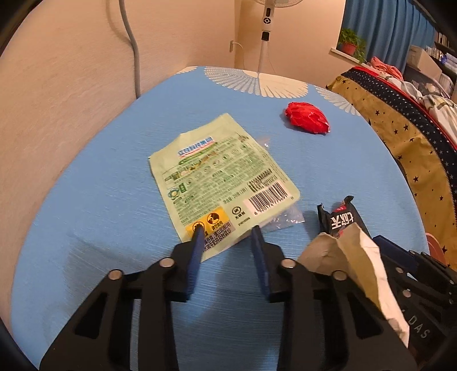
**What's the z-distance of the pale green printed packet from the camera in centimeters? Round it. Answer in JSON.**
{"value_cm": 15}

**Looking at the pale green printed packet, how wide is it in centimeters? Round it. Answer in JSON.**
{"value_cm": 10}

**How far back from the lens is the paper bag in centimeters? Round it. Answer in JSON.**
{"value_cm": 6}

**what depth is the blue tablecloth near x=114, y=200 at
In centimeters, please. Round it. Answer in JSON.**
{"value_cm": 13}

